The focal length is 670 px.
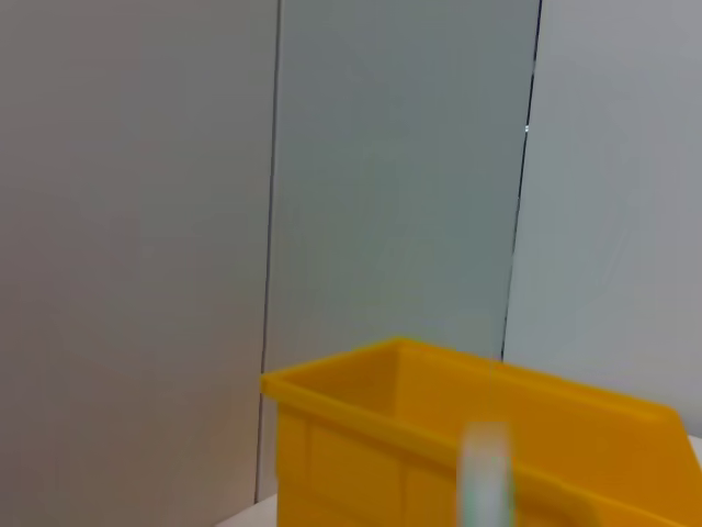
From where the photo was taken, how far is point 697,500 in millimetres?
370

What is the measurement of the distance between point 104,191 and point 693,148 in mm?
594

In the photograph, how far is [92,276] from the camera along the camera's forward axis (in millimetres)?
341

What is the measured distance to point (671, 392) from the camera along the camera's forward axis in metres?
0.723

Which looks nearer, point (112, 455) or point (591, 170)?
point (112, 455)

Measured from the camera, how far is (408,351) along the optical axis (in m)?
0.470

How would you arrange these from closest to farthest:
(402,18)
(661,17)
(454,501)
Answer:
(454,501)
(402,18)
(661,17)

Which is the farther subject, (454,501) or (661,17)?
(661,17)

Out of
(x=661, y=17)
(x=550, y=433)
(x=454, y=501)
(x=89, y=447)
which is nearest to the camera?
(x=454, y=501)

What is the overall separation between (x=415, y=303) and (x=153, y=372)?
29.2 cm

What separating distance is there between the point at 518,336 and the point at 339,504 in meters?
0.511

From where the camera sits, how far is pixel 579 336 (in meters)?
0.769

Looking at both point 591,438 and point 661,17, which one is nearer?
point 591,438

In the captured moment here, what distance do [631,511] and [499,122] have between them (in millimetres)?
437

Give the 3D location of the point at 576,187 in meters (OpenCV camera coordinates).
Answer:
(0.260, -0.089, 0.751)

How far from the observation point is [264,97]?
41.8 centimetres

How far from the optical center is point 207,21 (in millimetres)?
374

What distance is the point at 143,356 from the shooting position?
0.374 m

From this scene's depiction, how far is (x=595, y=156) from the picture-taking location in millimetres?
736

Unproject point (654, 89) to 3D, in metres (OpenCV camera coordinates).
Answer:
(0.321, -0.183, 0.698)

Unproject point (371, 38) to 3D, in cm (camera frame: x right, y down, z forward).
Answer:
(2.0, -16.9, 49.9)

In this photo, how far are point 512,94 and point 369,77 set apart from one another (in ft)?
0.895

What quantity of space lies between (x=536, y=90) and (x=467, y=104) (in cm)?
16.4
